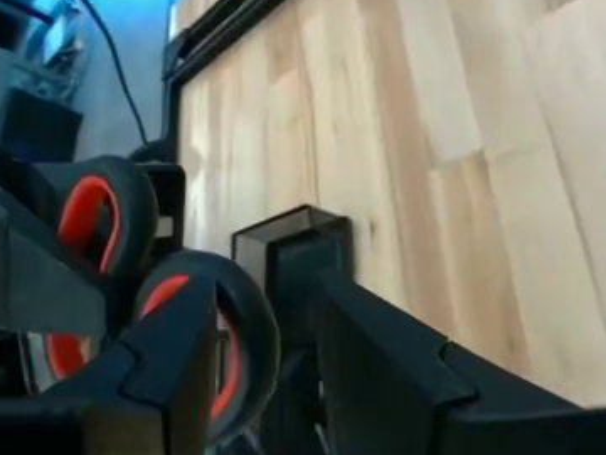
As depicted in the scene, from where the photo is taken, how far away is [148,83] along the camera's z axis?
2.904m

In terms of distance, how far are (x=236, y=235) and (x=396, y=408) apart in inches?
18.01

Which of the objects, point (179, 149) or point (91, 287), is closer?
point (91, 287)

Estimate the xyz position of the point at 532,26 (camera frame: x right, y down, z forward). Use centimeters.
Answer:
(16.3, -14.6, 41.4)

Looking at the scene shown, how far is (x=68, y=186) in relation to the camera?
159mm

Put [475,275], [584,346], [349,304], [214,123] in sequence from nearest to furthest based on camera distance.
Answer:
1. [349,304]
2. [584,346]
3. [475,275]
4. [214,123]

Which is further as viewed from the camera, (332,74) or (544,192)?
(332,74)

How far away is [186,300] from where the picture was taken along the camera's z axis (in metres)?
0.088

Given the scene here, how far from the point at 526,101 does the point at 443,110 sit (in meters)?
0.064

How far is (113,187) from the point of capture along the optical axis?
0.453 feet

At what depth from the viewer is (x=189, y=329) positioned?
7.7 cm

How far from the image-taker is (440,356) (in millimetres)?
74

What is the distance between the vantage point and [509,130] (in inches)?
15.98

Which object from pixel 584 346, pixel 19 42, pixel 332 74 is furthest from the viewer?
pixel 19 42

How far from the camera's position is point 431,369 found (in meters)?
0.070

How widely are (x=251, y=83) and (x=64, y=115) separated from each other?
3.217 m

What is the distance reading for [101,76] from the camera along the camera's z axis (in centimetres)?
347.3

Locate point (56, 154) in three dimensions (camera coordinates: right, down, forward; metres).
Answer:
(-1.599, -0.474, 3.328)

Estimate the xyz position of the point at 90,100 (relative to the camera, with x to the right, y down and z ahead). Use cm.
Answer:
(-145.5, -87.0, 352.5)

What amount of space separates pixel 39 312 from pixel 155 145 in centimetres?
63.9

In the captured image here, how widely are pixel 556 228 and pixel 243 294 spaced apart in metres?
0.308

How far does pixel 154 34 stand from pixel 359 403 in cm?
328.3

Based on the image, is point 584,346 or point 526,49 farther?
point 526,49
